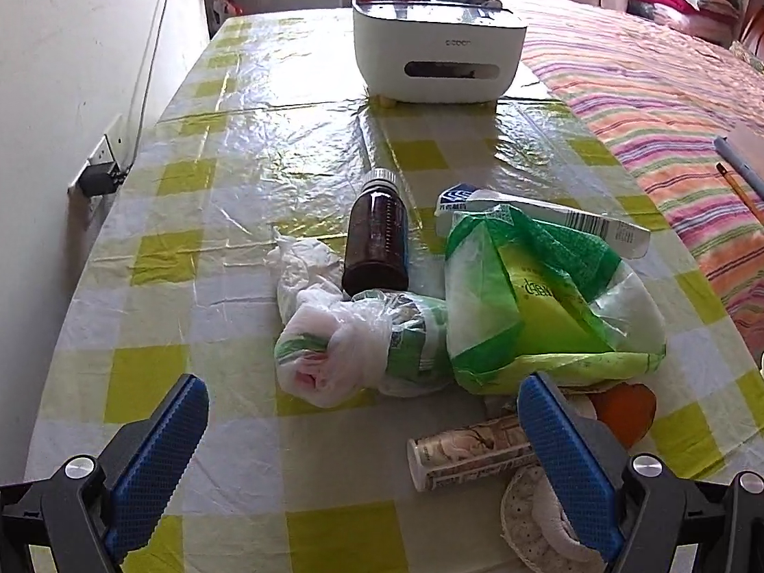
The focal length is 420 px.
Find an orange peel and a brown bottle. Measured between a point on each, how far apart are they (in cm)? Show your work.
Orange peel: at (623, 409), depth ≈ 19.5 cm
Brown bottle: at (377, 239), depth ≈ 27.0 cm
Offset in the image plane ≈ 16.8 cm
Depth offset = 27.0 - 19.5 = 7.5 cm
Total distance = √(offset in the image plane² + depth offset²) = √(16.8² + 7.5²) = 18.4 cm
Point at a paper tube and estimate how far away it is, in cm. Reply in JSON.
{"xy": [473, 454], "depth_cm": 18.6}
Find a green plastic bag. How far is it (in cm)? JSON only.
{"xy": [538, 306], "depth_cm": 19.7}
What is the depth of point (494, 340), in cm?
19.1
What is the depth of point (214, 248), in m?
0.32
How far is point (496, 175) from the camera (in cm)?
39.3
